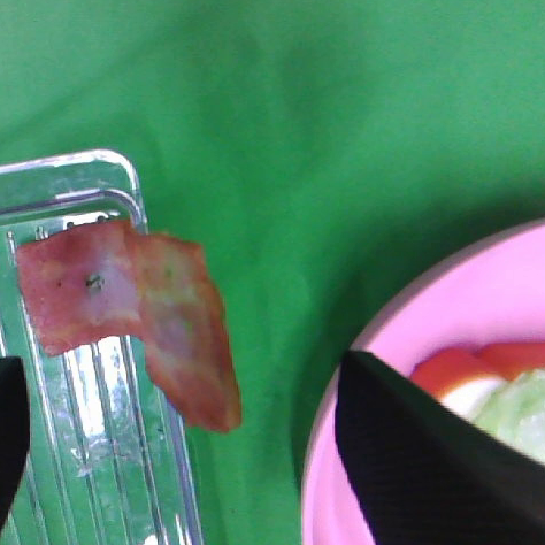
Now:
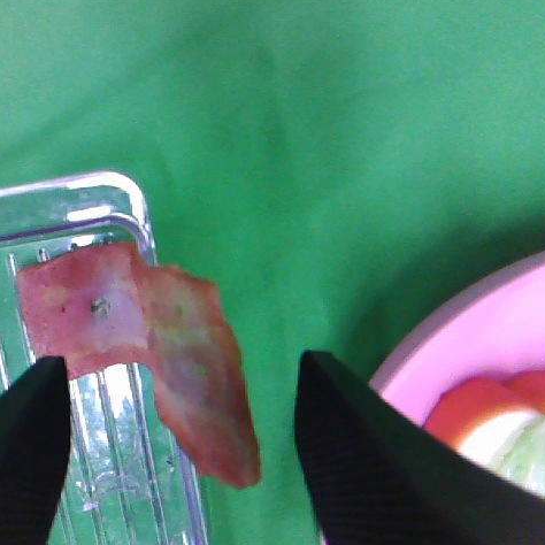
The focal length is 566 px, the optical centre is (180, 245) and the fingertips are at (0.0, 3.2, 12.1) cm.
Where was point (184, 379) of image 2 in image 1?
[173, 337]
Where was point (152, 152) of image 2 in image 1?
[144, 132]
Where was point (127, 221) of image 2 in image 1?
[120, 196]
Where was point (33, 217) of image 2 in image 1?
[33, 192]
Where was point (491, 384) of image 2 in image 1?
[463, 355]
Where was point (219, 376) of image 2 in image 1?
[204, 330]
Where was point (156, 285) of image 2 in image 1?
[148, 251]
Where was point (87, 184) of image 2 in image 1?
[84, 161]
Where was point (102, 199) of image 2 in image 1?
[98, 176]
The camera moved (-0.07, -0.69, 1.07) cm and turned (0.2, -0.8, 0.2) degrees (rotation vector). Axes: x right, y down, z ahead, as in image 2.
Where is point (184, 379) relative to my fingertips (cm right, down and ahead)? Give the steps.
Same point in image 1: (173, 337)
Lens distortion: small
Without the rotation = (173, 337) rotated by (-0.2, 0.8, -0.2) degrees = (181, 339)
Parallax in y = 339 - 379 = -40 px
Pixels from centre = 339 - 245 = 94 px
Depth = (focal length * move down - pixels from centre * move ahead) / parallax = (566 * (-0.69) - 94 * 1.07) / (-40) = (-390.54 - 100.58) / (-40) = -491.12 / (-40) = 12.3 cm
Right of the camera = (x - centre x) * depth / focal length = (184 - 180) * 12.3 / 566 = 0.1 cm
Down from the camera = (y - centre y) * depth / focal length = (379 - 245) * 12.3 / 566 = 2.9 cm
From the fingertips = (right, down, depth) - fingertips = (0.1, 2.9, 12.3) - (0.0, 3.2, 12.1) = (0.1, -0.3, 0.2) cm
Would the fingertips close on that exact spot? yes
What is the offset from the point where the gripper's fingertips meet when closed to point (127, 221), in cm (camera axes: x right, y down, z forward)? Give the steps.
Same point in image 1: (120, 196)
Lens distortion: small
Without the rotation = (120, 196) rotated by (-0.2, 0.8, -0.2) degrees = (128, 198)
Parallax in y = 198 - 221 = -23 px
Pixels from centre = 198 - 245 = -47 px
Depth = (focal length * move down - pixels from centre * move ahead) / parallax = (566 * (-0.69) - (-47) * 1.07) / (-23) = (-390.54 - (-50.29)) / (-23) = -340.25 / (-23) = 14.8 cm
Right of the camera = (x - centre x) * depth / focal length = (127 - 180) * 14.8 / 566 = -1.4 cm
Down from the camera = (y - centre y) * depth / focal length = (221 - 245) * 14.8 / 566 = -0.6 cm
From the fingertips = (right, down, depth) - fingertips = (-1.4, -0.6, 14.8) - (0.0, 3.2, 12.1) = (-1.4, -3.8, 2.7) cm
Would the fingertips close on that exact spot? no
